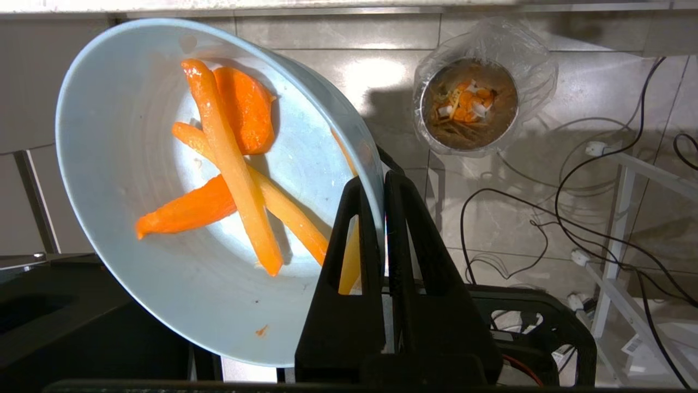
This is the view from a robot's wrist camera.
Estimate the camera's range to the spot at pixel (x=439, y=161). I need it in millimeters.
Estimated at 1070 mm.
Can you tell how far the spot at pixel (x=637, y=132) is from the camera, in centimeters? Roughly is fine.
I'd say 93 cm.
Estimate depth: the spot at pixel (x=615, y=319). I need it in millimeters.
Its depth is about 1037 mm.
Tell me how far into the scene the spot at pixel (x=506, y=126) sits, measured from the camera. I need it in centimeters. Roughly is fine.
The depth is 74 cm.
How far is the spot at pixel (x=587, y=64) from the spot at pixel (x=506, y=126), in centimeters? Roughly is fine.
Roughly 38 cm.
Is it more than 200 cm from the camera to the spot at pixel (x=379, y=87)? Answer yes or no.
no
